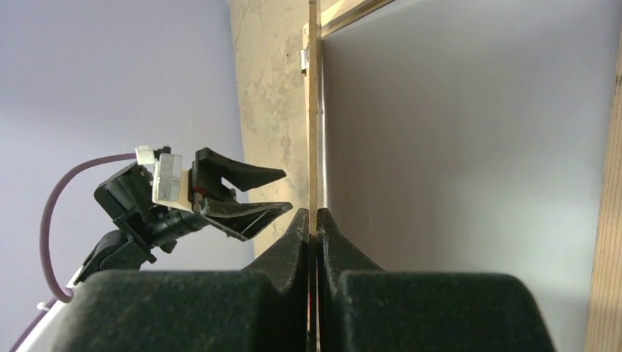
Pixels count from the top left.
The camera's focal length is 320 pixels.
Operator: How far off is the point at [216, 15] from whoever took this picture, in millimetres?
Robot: 814 mm
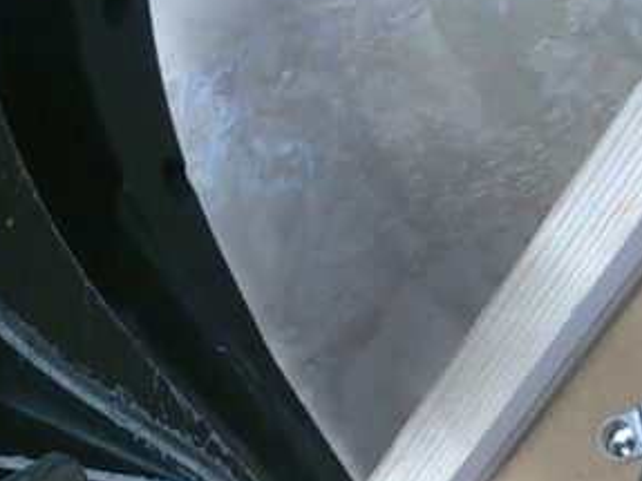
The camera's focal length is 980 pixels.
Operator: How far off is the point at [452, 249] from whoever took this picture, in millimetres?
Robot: 202 mm
